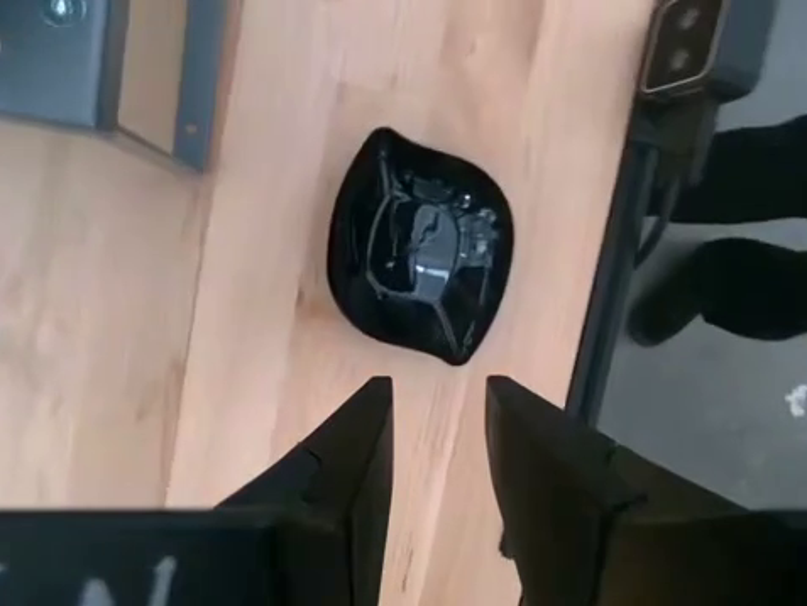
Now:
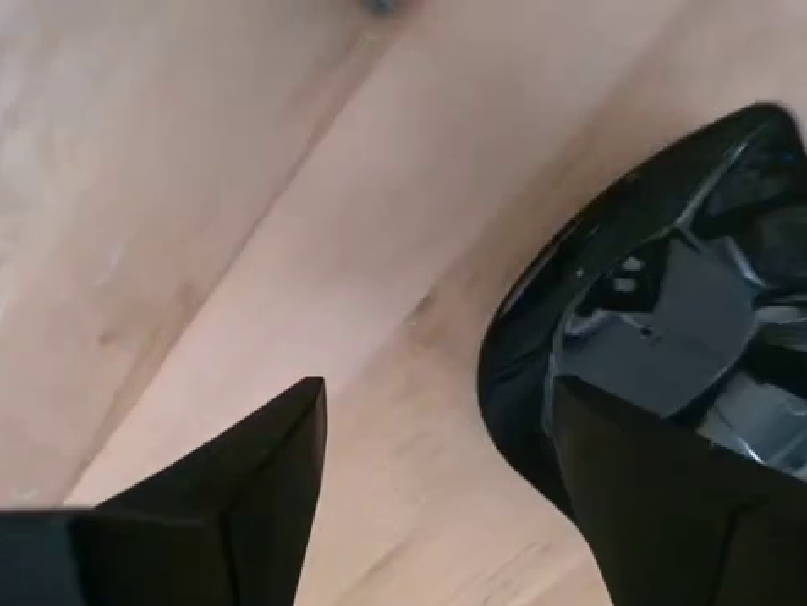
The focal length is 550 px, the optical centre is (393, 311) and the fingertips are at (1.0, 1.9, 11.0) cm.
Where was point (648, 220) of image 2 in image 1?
[371, 201]
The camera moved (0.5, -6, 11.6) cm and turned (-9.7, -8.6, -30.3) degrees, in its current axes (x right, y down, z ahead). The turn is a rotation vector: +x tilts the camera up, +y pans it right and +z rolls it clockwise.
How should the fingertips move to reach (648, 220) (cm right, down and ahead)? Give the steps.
In image 1: (371, 201)
Lens distortion: small
With the camera's turn undone = (371, 201) rotated by (9.7, 8.6, 30.3) degrees = (539, 128)
Parallax in x = 539 - 648 = -109 px
Pixels from centre = 539 - 393 = 146 px
Depth = (focal length * move right - pixels from centre * move ahead) / parallax = (550 * 0.5 - 146 * 11.6) / (-109) = (275 - 1693.6) / (-109) = -1418.6 / (-109) = 13.0 cm
Right of the camera = (x - centre x) * depth / focal length = (648 - 393) * 13.0 / 550 = 6.0 cm
Down from the camera = (y - centre y) * depth / focal length = (220 - 311) * 13.0 / 550 = -2.2 cm
From the fingertips = (right, down, depth) - fingertips = (6.0, -2.2, 13.0) - (1.0, 1.9, 11.0) = (5.0, -4.1, 2.0) cm
Would closing now pinch that exact spot? no
